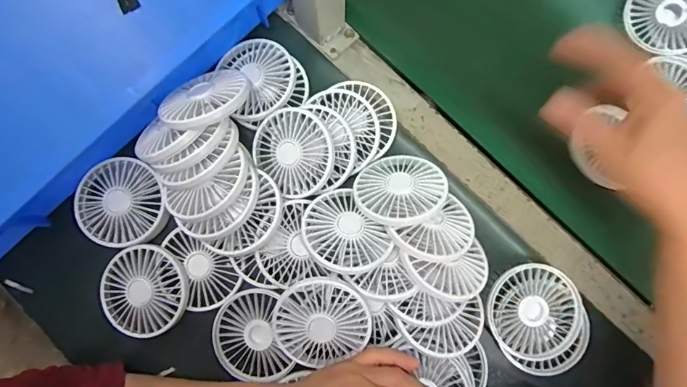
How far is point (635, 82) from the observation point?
28.3 cm

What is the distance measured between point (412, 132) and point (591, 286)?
9.24 inches

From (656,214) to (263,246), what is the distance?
31.7 cm

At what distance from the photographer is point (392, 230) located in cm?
37.1

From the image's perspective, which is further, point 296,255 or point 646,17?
point 646,17

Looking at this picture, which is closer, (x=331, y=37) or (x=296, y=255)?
(x=296, y=255)

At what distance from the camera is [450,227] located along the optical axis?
38.3 centimetres

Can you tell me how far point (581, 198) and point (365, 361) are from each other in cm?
26.1

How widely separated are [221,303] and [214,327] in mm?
25

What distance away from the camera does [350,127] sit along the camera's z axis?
40.6 cm

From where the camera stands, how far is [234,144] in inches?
15.22

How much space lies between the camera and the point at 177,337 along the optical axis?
409mm

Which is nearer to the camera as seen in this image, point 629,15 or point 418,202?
point 418,202

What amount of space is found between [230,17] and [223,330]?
30.1 centimetres

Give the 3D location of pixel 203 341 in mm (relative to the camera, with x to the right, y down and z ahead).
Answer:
(-145, 154, 424)

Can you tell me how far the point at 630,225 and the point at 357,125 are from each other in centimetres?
26.5

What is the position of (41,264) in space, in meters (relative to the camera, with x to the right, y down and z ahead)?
(-0.309, 0.072, 0.417)

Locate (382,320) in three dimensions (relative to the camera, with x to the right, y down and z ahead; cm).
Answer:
(3.8, 12.5, 40.1)

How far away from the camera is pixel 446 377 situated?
0.38 metres

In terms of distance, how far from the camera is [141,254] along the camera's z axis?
1.324ft

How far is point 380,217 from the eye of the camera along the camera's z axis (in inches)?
14.52
